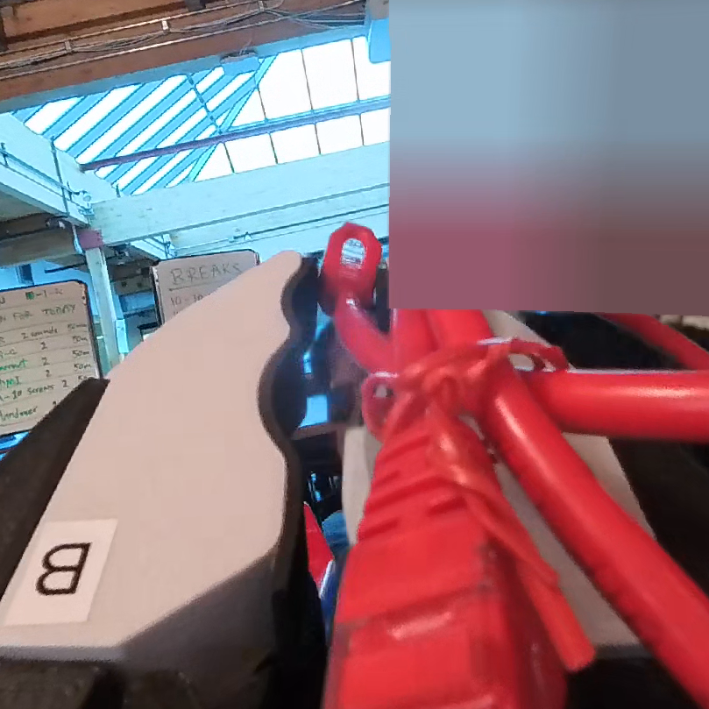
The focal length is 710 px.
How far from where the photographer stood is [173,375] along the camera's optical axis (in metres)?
0.095

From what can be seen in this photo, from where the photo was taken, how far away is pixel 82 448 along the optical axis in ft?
0.278

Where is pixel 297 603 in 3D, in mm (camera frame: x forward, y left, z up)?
(77, 6, -26)

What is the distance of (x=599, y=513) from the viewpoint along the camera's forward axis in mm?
61

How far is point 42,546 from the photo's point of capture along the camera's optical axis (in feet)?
0.240

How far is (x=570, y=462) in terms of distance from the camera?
0.064 metres

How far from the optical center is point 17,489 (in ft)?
0.260

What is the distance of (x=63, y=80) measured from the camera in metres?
4.296

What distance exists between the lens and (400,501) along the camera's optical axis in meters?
0.067

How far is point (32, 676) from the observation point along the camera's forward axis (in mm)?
63

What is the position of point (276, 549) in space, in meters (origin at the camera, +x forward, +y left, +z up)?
(0.073, 0.008, -0.019)
